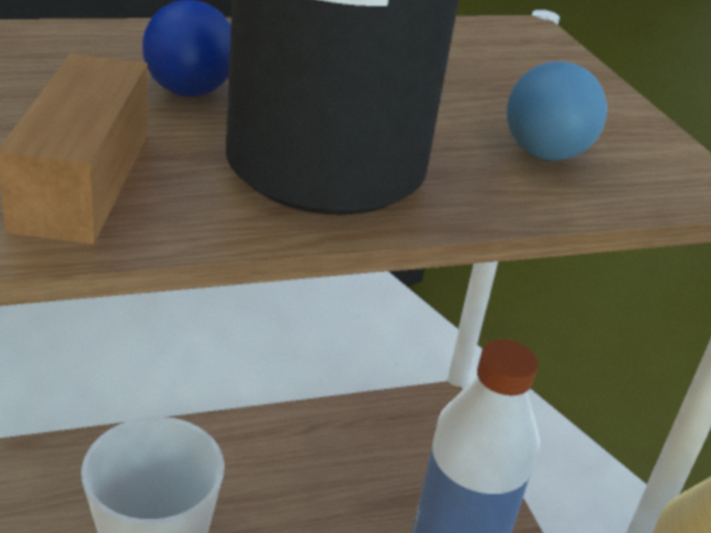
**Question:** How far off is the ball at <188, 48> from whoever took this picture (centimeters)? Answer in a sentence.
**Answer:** The depth of the ball at <188, 48> is 40.2 cm.

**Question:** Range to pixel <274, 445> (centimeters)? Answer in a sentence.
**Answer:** The distance between the camera and pixel <274, 445> comes out to 66.9 cm.

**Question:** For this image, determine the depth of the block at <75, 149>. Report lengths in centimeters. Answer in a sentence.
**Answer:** From the lens, the block at <75, 149> is about 31.7 cm away.

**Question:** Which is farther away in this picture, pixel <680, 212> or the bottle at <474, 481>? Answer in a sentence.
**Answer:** Of pixel <680, 212> and the bottle at <474, 481>, the one sitting further away is the bottle at <474, 481>.

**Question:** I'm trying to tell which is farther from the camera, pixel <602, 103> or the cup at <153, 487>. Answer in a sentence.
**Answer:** Of the two, pixel <602, 103> and the cup at <153, 487>, the farther is the cup at <153, 487>.

